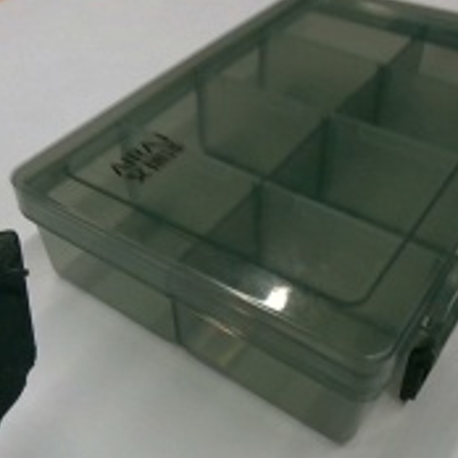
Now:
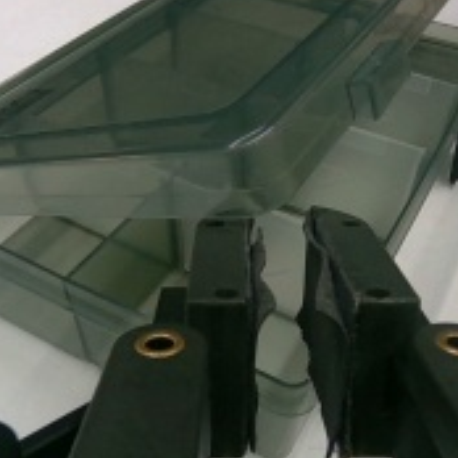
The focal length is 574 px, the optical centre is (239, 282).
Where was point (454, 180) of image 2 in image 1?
out of view
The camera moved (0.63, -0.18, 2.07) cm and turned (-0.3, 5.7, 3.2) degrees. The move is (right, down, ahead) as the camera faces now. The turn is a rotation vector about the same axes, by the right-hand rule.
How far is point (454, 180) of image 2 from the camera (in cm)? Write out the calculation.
Match in image 1: out of view, so can't triangulate
Depth ≈ 23.5 cm
